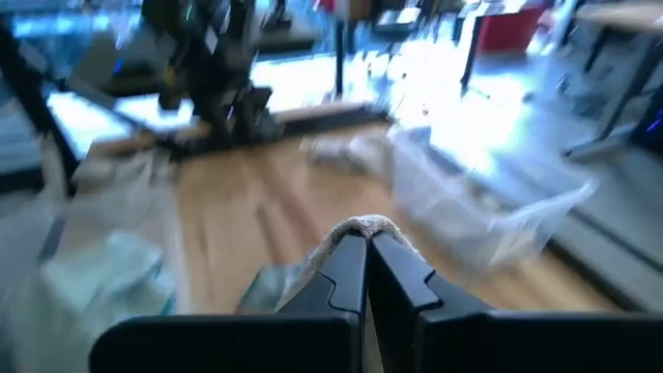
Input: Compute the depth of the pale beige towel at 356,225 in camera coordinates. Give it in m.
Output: It's 0.105 meters away.
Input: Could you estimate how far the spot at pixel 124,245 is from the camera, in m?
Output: Approximately 0.429 meters.
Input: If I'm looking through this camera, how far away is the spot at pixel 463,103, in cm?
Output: It's about 324.9 centimeters away.
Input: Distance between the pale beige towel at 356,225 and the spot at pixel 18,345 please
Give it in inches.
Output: Straight line: 18.5 inches.
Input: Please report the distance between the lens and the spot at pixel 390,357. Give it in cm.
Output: Approximately 7.9 centimeters.
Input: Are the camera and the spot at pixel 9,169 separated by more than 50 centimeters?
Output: Yep
